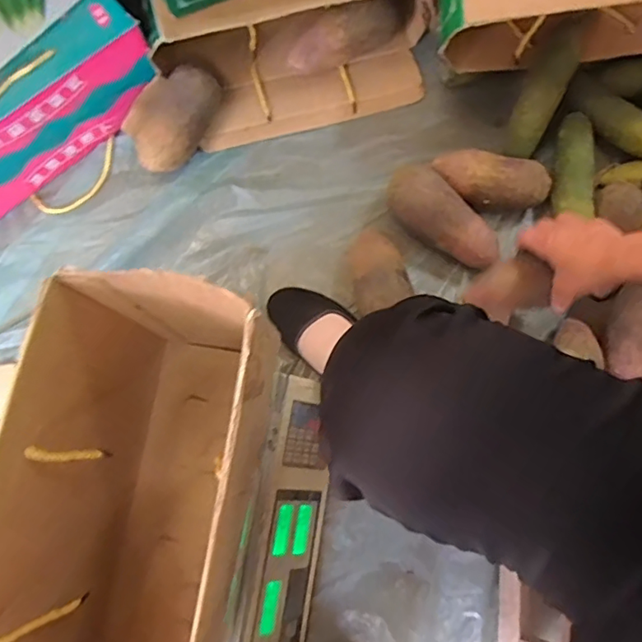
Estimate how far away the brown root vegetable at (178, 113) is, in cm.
71.0
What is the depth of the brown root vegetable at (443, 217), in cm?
68.3
